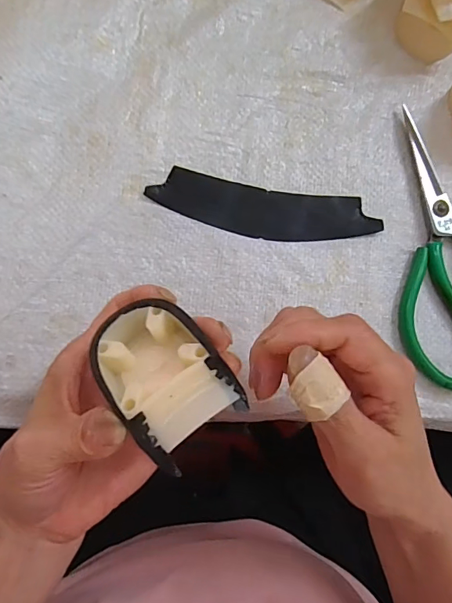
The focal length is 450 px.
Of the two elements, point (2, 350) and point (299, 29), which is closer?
point (2, 350)

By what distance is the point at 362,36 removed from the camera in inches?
12.58

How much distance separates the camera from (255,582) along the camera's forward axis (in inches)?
10.69

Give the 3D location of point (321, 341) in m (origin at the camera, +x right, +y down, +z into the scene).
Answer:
(0.041, 0.017, 0.190)

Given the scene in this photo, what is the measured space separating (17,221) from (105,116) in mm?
88

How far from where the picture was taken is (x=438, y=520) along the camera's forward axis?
21.3 centimetres

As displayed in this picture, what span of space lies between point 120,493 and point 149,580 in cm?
8.0

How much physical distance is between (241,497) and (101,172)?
28.3cm

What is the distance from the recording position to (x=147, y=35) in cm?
30.9

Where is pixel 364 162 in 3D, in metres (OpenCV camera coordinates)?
(0.098, -0.097, 0.310)

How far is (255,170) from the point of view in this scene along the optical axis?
304mm

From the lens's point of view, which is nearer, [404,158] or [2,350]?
[2,350]

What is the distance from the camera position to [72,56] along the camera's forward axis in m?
0.294

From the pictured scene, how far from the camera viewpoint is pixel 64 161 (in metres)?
0.294

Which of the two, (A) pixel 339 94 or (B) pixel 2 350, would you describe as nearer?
(B) pixel 2 350

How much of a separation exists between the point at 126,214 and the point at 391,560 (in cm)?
26.0

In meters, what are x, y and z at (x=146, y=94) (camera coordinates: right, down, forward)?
(-0.052, -0.136, 0.298)

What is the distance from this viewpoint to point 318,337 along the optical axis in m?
0.191

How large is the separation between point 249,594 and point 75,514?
0.385 ft

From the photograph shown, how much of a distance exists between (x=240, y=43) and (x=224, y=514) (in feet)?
1.195

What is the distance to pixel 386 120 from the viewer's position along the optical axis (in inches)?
12.42
